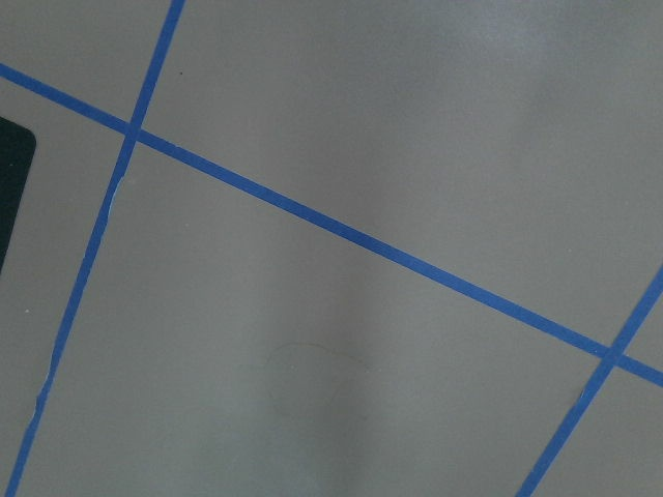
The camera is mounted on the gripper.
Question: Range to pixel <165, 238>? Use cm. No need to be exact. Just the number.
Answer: 39

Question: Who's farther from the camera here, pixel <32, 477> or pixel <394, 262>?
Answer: pixel <32, 477>

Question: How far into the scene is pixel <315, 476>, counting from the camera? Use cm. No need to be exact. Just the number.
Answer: 41

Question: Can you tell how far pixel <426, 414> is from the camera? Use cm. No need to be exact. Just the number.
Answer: 38

